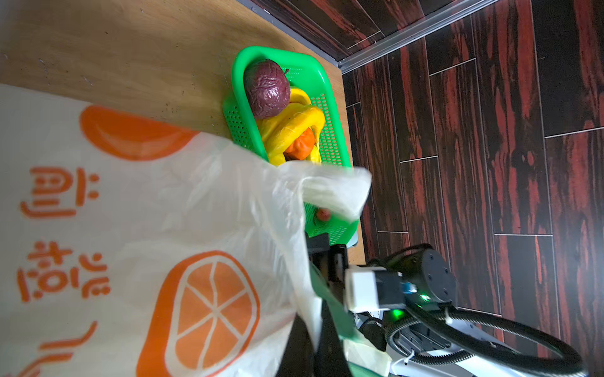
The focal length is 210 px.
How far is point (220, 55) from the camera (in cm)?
36.8
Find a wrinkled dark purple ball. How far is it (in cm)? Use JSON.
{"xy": [265, 80], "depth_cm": 29.2}
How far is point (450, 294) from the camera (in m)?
0.25
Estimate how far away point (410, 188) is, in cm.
69.1
